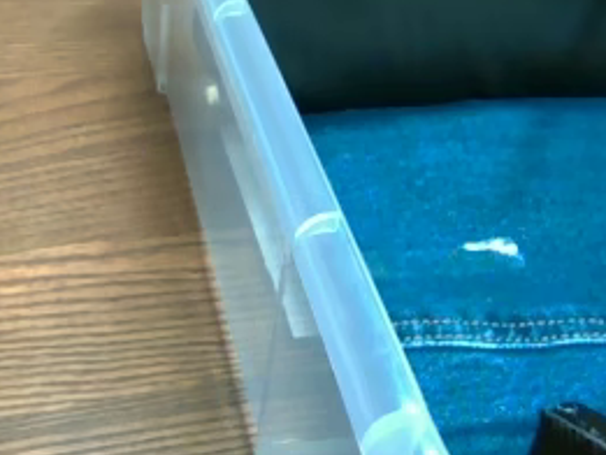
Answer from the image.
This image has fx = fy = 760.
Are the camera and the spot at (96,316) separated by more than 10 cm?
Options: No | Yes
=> Yes
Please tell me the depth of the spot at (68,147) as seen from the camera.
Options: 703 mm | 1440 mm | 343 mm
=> 343 mm
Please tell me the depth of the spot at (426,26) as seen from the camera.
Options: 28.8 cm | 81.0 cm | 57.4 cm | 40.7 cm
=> 28.8 cm
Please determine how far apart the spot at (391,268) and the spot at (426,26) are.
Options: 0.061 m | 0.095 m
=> 0.095 m
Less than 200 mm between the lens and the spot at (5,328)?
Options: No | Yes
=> No
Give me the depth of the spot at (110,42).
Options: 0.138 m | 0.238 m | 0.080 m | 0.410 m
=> 0.410 m
